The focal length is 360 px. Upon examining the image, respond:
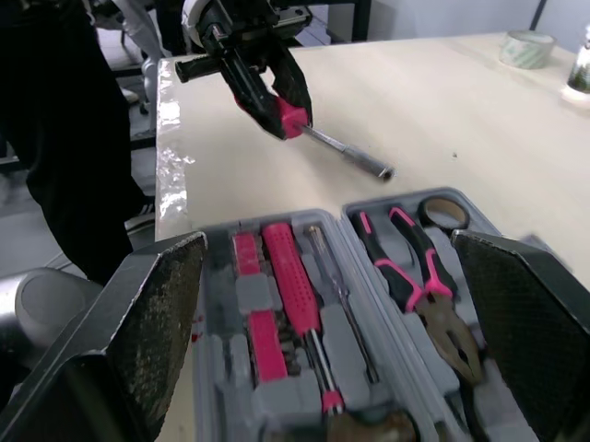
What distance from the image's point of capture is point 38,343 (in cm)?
30.8

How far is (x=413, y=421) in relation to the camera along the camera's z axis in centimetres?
18.7

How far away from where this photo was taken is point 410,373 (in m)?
0.20

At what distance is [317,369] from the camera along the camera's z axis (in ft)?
0.69

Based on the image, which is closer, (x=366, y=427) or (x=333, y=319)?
(x=366, y=427)

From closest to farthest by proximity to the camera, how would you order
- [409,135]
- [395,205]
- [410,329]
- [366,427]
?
[366,427], [410,329], [395,205], [409,135]

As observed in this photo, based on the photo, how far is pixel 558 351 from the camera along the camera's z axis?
0.06 m

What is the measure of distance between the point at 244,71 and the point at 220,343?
18.3 centimetres

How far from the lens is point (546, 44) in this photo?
0.58m

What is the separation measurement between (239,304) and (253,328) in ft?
0.07

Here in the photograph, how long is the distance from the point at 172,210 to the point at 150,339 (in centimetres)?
29.1

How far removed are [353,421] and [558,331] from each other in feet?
0.50

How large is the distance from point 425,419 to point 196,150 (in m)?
0.35

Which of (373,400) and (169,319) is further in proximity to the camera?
(373,400)

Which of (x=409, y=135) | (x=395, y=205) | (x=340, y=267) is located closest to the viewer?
(x=340, y=267)

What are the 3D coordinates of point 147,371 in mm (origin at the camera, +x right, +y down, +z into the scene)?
(-26, 27, 64)

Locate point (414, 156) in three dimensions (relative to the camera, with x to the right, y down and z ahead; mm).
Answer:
(135, -73, 398)

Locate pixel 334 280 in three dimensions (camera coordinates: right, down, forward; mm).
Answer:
(30, 42, 260)

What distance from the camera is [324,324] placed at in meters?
0.23

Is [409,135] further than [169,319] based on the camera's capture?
Yes

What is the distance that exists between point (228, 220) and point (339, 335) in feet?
0.50

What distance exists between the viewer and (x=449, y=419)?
0.613 ft

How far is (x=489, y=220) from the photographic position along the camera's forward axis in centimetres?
32.0
